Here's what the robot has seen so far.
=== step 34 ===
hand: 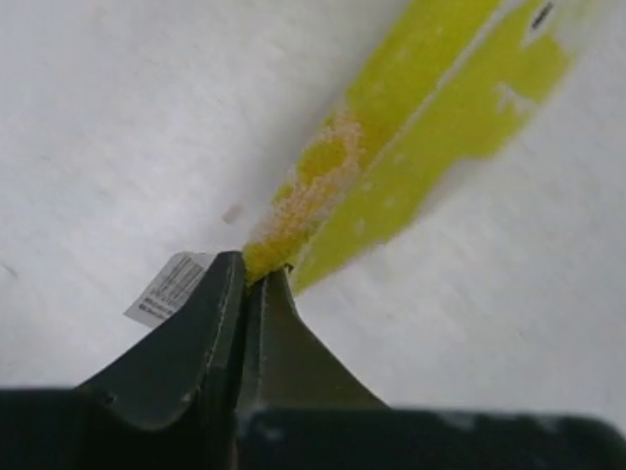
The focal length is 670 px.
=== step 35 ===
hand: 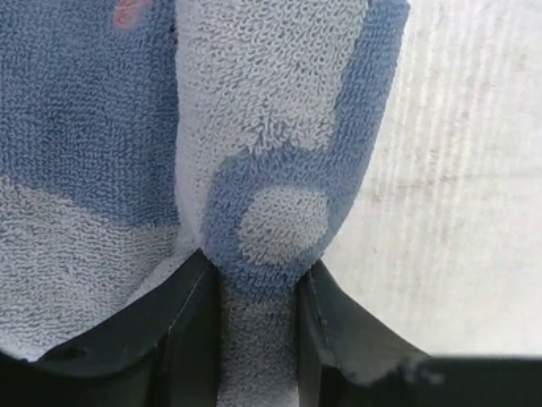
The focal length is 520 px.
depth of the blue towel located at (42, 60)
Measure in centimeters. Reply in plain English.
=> From the viewpoint of this photo, the blue towel located at (42, 60) is 12.6 centimetres away.
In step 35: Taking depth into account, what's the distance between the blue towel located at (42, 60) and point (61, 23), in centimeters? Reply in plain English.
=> Straight-line distance, the blue towel located at (42, 60) to point (61, 23): 1.0 centimetres.
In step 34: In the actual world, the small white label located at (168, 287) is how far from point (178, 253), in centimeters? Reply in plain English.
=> The Euclidean distance from the small white label located at (168, 287) to point (178, 253) measures 2.0 centimetres.
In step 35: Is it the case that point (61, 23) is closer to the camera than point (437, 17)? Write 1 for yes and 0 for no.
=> 1
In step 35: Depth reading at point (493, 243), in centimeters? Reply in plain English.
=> In camera coordinates, point (493, 243) has a depth of 19.9 centimetres.
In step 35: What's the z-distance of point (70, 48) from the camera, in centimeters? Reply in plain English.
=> The range from the camera to point (70, 48) is 12.6 centimetres.
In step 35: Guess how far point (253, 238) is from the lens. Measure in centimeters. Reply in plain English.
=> The distance between the lens and point (253, 238) is 11.7 centimetres.
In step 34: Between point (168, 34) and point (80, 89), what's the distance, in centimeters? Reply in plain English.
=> The real-world distance between point (168, 34) and point (80, 89) is approximately 5.4 centimetres.
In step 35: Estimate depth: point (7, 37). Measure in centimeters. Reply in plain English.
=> Measured from the camera, point (7, 37) is 12.2 centimetres away.
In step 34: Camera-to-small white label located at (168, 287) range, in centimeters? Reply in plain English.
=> The small white label located at (168, 287) lies at roughly 35.8 centimetres from the camera.
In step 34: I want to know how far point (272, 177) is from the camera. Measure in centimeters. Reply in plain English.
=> Point (272, 177) has a depth from the camera of 35.0 centimetres.
